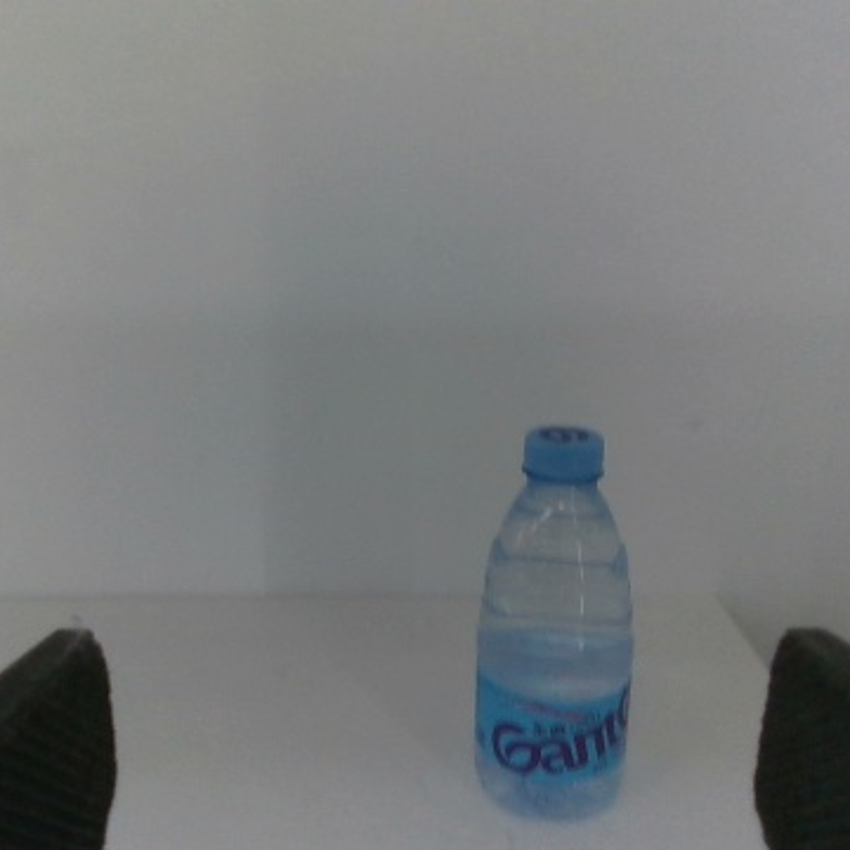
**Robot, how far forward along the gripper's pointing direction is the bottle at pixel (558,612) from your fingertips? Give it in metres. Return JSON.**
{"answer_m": 0.271}

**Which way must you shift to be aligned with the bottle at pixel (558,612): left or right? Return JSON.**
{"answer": "right"}

